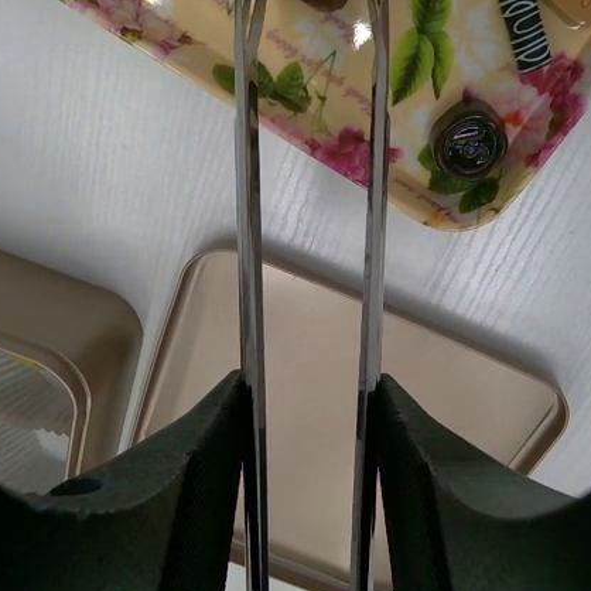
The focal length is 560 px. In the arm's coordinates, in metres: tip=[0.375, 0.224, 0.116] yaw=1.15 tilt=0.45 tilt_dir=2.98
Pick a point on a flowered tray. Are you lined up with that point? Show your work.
Flowered tray: pixel (454, 57)
Going straight down, the gripper lands at: (342, 260)
Gap right in the picture ≈ 0.038 m
Gap up in the picture ≈ 0.081 m
Picture right, in the arm's axes = (cos(yaw), sin(yaw)) = (cos(1.15), sin(1.15)) = (0.408, 0.913)
Picture up, in the arm's axes = (-sin(yaw), cos(yaw)) = (-0.913, 0.408)
Move = gap right * picture right + gap up * picture up = 0.038 * (0.408, 0.913) + 0.081 * (-0.913, 0.408) = (-0.058, 0.068) m
Target = tip + move = (0.375, 0.224) + (-0.058, 0.068) = (0.317, 0.292) m
Distance to move = sqrt((-0.058)^2 + 0.068^2) = 0.089 m
Lined up (within 0.02 m)? 0.089 >= 0.02, so no
